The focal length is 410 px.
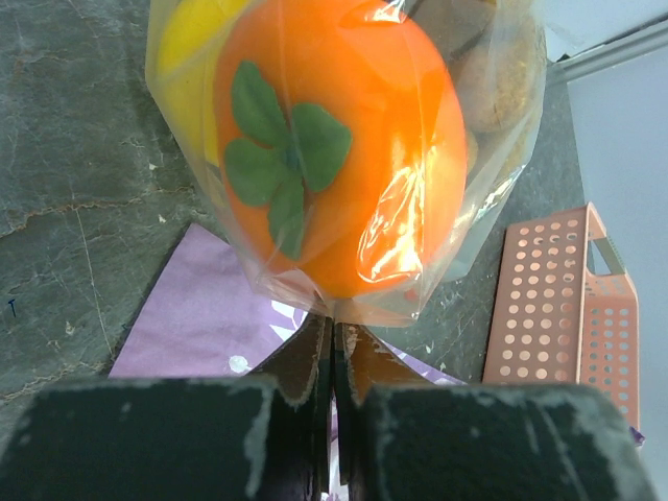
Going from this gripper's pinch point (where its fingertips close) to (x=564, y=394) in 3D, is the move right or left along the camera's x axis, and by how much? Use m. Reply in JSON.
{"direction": "right", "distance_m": 0.021}

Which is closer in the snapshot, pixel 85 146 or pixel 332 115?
pixel 332 115

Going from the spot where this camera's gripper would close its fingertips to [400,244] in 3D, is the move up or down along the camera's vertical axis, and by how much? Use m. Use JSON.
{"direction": "up", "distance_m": 0.020}

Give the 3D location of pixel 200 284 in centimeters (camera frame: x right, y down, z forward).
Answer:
(-6.5, 1.6, 19.0)

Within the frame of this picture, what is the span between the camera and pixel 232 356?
19.8cm

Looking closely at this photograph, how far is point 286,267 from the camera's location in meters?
0.10

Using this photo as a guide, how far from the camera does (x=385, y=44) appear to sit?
0.295ft

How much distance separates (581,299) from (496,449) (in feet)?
1.19

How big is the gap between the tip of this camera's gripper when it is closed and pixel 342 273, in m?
0.06

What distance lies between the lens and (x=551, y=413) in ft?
0.10

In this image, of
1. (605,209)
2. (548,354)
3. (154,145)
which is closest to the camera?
(154,145)

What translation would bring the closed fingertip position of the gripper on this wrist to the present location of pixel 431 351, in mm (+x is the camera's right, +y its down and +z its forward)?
(74, 61, 172)

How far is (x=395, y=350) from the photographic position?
286 mm

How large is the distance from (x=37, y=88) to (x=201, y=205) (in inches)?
3.03

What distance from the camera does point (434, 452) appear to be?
0.099ft

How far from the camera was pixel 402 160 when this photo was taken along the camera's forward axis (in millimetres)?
91

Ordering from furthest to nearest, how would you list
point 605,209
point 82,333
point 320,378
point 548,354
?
point 605,209 > point 548,354 > point 82,333 > point 320,378

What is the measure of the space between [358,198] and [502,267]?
1.203 feet

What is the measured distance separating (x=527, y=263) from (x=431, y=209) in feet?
1.12

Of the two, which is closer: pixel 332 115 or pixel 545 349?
pixel 332 115

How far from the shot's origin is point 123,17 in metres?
0.18

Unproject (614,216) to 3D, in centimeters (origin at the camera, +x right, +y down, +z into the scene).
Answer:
(46.5, -5.6, 68.4)

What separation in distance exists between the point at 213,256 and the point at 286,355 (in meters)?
0.12

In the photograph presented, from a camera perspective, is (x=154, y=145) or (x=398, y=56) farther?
(x=154, y=145)

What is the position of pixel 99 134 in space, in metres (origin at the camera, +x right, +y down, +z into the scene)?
(-0.101, -0.048, 0.169)

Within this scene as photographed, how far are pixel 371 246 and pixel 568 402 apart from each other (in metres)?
0.06

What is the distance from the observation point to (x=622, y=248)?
68.0cm
